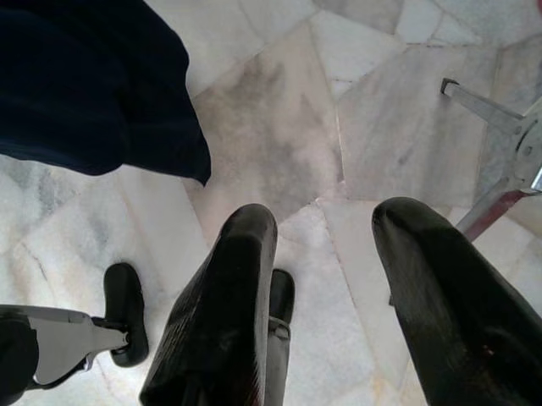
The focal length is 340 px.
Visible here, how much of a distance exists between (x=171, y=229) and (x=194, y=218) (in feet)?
0.168

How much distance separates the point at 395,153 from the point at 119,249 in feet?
1.893

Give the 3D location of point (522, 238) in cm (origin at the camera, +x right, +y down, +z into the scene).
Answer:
(46.7, 7.0, 63.6)

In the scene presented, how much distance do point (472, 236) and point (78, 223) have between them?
707mm

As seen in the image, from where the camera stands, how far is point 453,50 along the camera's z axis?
656mm

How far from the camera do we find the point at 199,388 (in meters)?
0.082

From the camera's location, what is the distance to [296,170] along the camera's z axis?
0.667m

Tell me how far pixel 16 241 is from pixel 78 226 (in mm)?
141

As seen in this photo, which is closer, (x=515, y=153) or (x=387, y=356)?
(x=515, y=153)

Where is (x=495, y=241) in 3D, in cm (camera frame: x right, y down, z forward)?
(42.0, 7.7, 63.9)

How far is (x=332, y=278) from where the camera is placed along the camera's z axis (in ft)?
2.138

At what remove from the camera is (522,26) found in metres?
0.650

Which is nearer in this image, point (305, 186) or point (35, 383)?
point (35, 383)

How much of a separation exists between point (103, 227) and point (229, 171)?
0.280 metres

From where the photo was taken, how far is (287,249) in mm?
661

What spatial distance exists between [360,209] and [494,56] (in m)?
0.391

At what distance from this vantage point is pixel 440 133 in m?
0.651

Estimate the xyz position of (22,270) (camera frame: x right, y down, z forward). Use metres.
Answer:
(-0.518, 0.145, 0.704)

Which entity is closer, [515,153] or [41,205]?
[515,153]

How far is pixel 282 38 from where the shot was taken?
0.682 m

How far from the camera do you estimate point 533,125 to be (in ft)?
1.211
